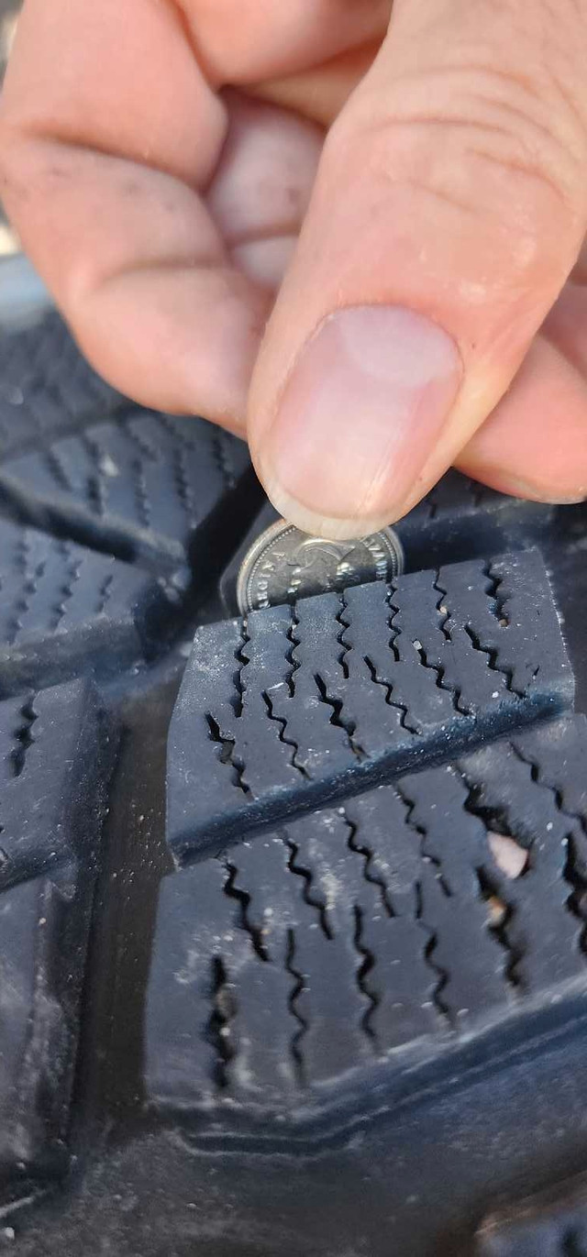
Prompt: Measure longest side of the tread block at column 357, row 690. [centimeters] Answer in JSON.
Response: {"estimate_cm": 3.9}

Prompt: What's the z-distance of the tread block at column 357, row 690 from the camera (centimeters)? Answer in JSON.
Response: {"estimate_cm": 11.0}

Prompt: What is the longest measurement of the silver coin (centimeters)? Answer in JSON.
Response: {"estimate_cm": 1.8}

Prompt: What's the camera's distance to the silver coin (centimeters)? Answer in JSON.
Response: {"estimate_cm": 12.6}

